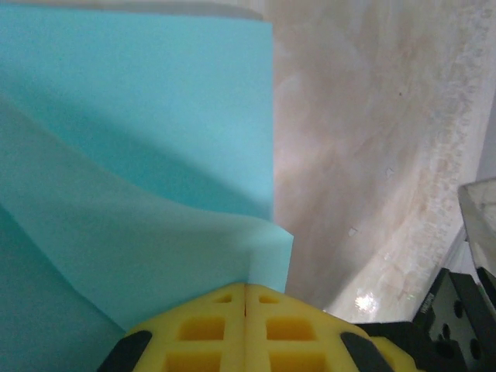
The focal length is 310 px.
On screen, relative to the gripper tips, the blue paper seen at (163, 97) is higher.
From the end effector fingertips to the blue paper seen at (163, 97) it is 0.063 meters.
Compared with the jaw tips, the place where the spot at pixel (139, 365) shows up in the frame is lower.
